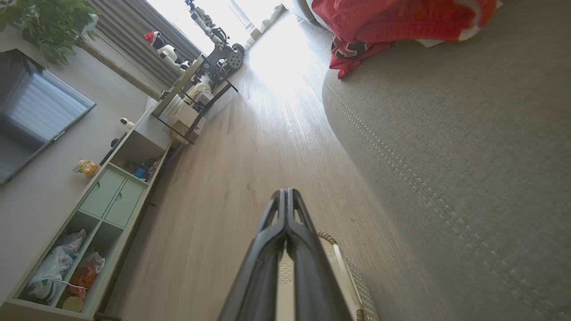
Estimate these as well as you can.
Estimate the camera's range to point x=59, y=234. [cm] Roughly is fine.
approximately 130 cm

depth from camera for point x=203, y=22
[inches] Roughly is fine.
approximately 112 in

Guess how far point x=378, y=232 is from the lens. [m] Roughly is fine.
approximately 0.53 m

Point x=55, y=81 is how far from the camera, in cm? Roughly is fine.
approximately 211 cm

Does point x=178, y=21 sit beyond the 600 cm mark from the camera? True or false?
false

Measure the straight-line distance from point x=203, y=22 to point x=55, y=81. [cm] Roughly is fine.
approximately 173 cm

